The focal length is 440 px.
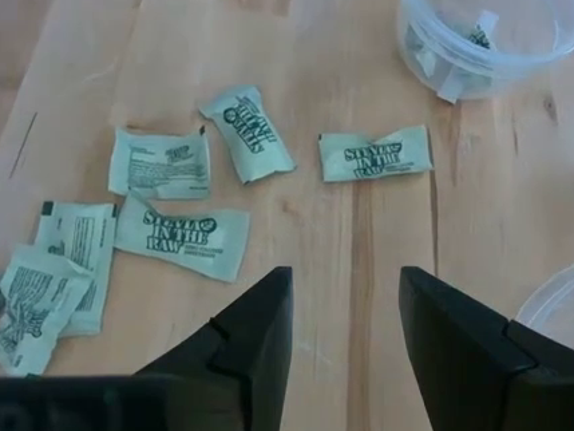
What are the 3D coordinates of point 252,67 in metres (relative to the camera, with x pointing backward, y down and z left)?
(-0.251, -0.085, 0.019)

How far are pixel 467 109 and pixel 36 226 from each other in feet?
0.786

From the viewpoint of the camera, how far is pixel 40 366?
0.179m

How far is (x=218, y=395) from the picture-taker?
0.162ft

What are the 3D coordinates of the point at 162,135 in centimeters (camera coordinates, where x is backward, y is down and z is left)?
(-22.5, -4.0, 6.3)

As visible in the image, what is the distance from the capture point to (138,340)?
0.191 m

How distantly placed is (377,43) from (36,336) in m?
0.238

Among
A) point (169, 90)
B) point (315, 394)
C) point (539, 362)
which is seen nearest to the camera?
point (539, 362)

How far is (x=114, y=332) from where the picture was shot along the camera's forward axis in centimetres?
19.1

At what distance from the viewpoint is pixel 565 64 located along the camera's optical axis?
0.280 metres

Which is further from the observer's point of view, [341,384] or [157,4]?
[157,4]

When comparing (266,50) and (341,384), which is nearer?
(341,384)

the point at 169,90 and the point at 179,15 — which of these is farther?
the point at 179,15

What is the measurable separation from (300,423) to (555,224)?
17.4cm

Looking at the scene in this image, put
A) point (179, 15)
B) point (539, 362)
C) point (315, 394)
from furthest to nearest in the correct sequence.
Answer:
1. point (179, 15)
2. point (315, 394)
3. point (539, 362)

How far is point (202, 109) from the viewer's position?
237 millimetres

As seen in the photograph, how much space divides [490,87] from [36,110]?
24.6 centimetres

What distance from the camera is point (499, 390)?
60 millimetres

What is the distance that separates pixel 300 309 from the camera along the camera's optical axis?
20.2 centimetres

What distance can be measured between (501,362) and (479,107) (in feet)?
0.766

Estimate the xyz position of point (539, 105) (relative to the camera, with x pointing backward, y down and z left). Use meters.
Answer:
(-0.265, -0.070, -0.160)

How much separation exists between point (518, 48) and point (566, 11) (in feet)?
0.136

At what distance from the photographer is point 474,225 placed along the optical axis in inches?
8.97
